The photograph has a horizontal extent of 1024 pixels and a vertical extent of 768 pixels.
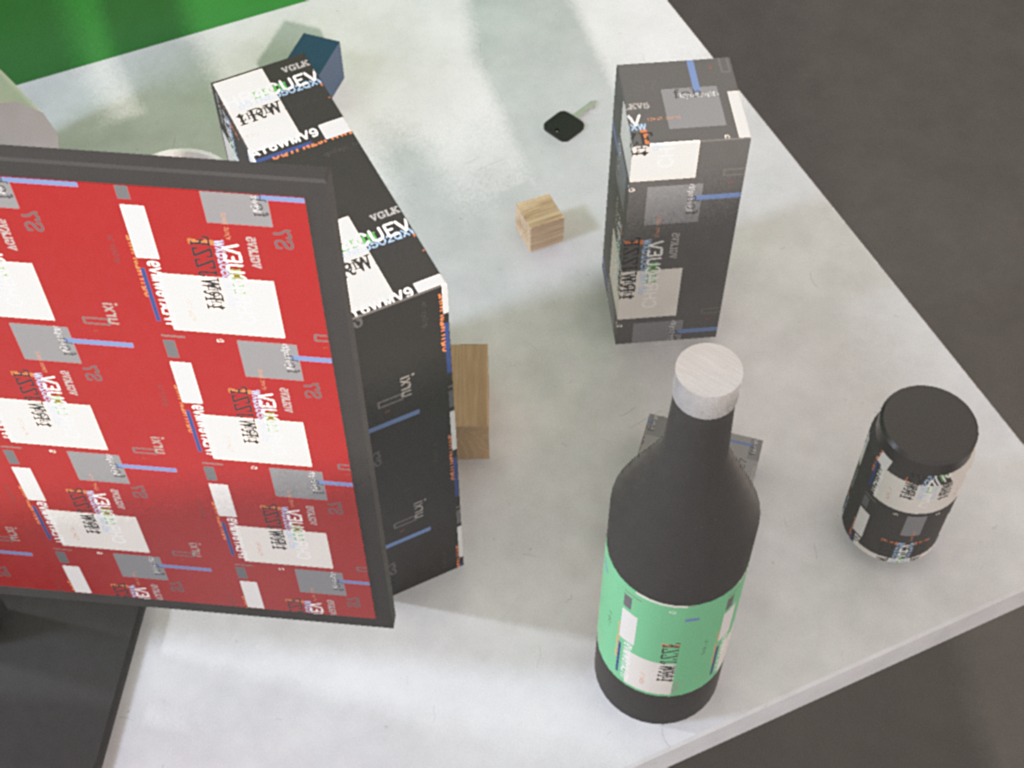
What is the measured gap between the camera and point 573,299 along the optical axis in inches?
41.68

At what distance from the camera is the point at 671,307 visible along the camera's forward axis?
1005 mm

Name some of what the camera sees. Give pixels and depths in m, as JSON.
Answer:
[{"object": "box", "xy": [672, 197], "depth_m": 0.916}, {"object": "jar", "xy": [910, 473], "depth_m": 0.851}]

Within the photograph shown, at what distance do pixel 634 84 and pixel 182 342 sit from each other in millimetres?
411

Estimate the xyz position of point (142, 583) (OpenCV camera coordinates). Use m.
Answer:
(-0.197, 0.106, 0.778)

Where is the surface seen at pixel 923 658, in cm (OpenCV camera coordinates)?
(46.1, 30.7, 163.2)

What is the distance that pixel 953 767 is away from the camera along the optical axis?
1.557 meters

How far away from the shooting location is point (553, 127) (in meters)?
1.159

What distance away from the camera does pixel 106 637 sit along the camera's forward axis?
889 mm

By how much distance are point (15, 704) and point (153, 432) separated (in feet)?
0.979

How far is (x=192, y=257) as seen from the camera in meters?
0.554

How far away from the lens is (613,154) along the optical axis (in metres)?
0.966

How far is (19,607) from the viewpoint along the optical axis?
35.49 inches

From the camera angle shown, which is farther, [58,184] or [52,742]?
[52,742]

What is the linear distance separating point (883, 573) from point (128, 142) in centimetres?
66.4

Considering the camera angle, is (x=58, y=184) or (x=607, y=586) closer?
(x=58, y=184)

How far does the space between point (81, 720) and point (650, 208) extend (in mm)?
465

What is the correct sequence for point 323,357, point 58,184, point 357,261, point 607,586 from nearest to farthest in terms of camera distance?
point 58,184 < point 323,357 < point 357,261 < point 607,586
